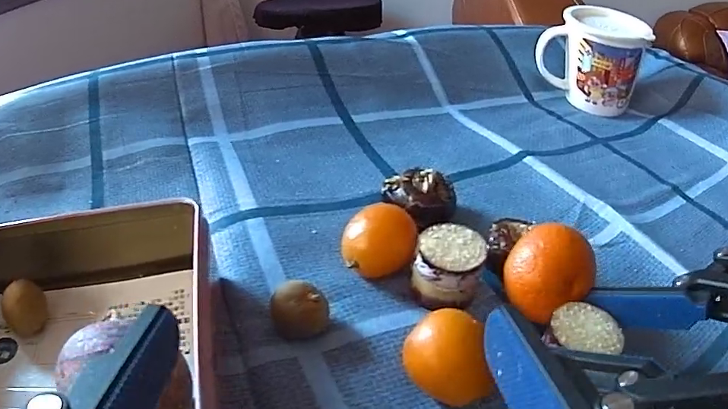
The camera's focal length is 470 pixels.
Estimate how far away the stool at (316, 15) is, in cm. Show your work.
True size ≈ 59.5 cm
Edges: (252, 15), (382, 15)
Size in the image = 382 - 252 = 130 px
Depth = focal length * true size / size in the image = 470 * 59.5 / 130 = 215.1 cm
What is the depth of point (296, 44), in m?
0.429
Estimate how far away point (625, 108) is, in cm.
42.4
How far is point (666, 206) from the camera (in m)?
0.278
